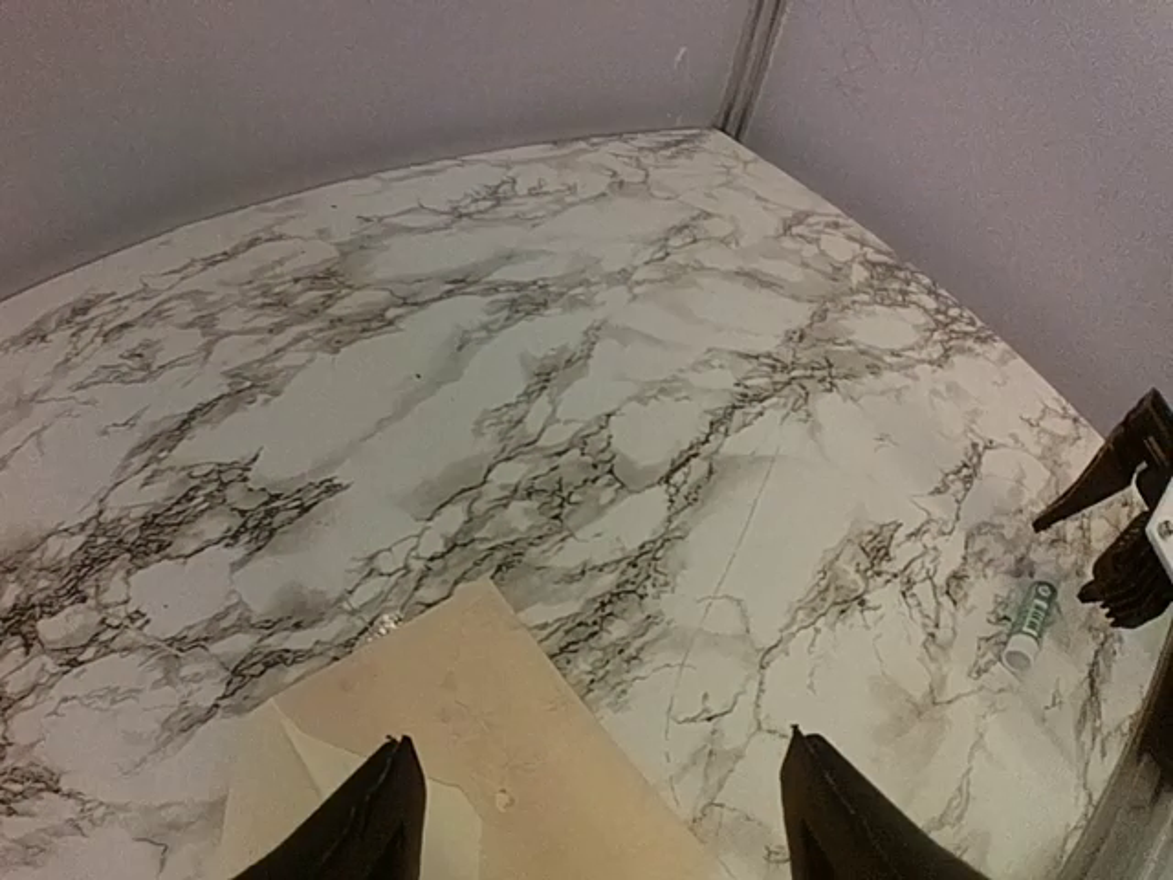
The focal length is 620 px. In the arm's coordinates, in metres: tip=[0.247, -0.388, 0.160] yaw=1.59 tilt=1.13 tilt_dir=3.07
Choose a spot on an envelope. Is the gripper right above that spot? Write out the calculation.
Envelope: pixel (536, 798)
Going straight down, the gripper lands at: (535, 835)
Offset right in the picture ≈ -0.001 m
Offset up in the picture ≈ 0.015 m
Picture right, in the arm's axes = (cos(yaw), sin(yaw)) = (cos(1.59), sin(1.59)) = (-0.019, 1.000)
Picture up, in the arm's axes = (-sin(yaw), cos(yaw)) = (-1.000, -0.019)
Move = offset right · picture right + offset up · picture up = -0.001 · (-0.019, 1.000) + 0.015 · (-1.000, -0.019) = (-0.015, -0.001) m
Target = tip + move = (0.247, -0.388) + (-0.015, -0.001) = (0.232, -0.389) m
Length of the move = √((-0.015)² + (-0.001)²) = 0.015 m
Lined up (within 0.02 m)? 0.015 < 0.02, so yes
